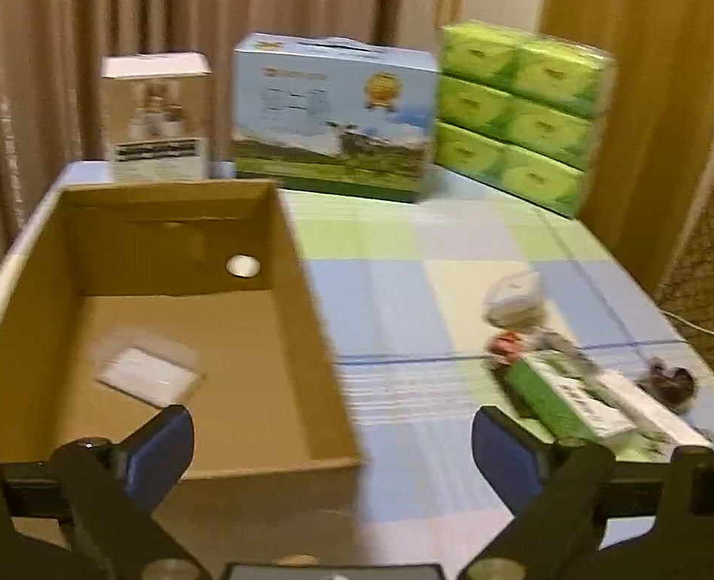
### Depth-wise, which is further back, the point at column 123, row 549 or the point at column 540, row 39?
point at column 540, row 39

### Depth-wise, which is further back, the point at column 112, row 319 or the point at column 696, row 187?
point at column 696, row 187

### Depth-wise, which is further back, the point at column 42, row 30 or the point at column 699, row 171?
point at column 42, row 30

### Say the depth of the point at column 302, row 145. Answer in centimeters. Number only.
76

